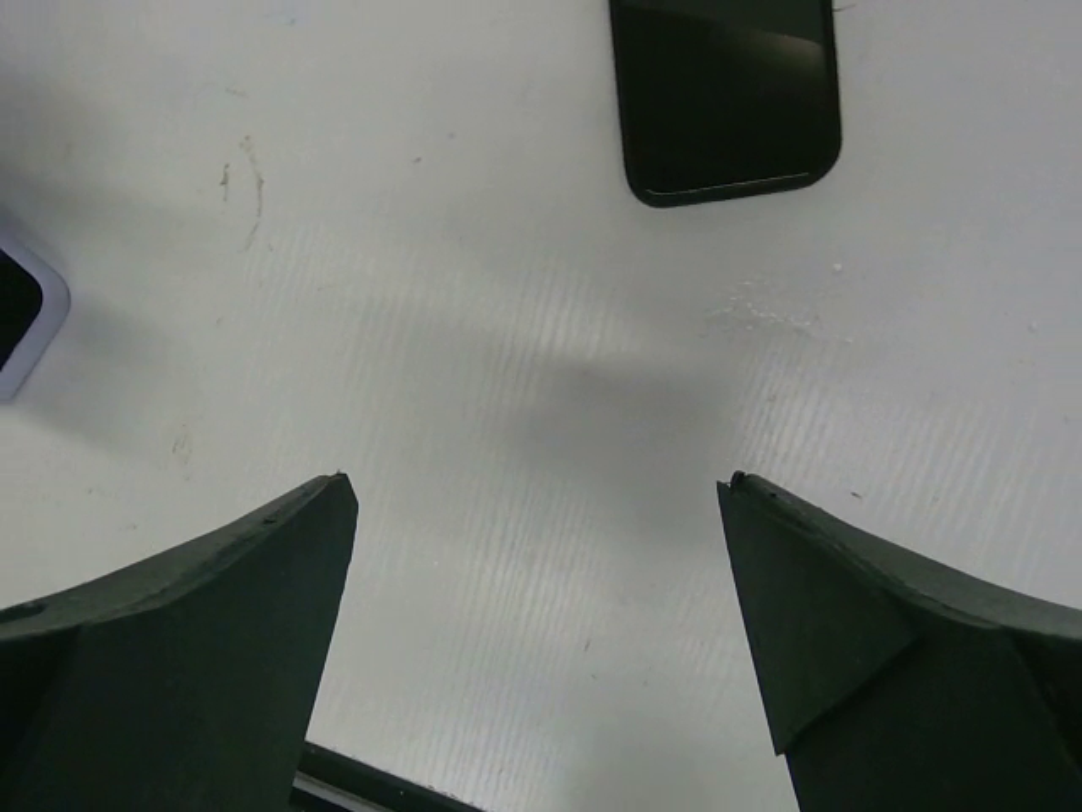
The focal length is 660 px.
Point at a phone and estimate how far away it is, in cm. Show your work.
Pixel: (727, 83)
Opposite edges: (620, 105), (837, 87)
Size in the image = sqrt((837 - 620)**2 + (105 - 87)**2) = 218 px
True size ~ 7.5 cm
Distance = focal length * true size / size in the image = 660 * 7.5 / 218 = 22.7 cm
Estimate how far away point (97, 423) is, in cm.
29.8
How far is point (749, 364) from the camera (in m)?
0.246
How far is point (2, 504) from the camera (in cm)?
31.1
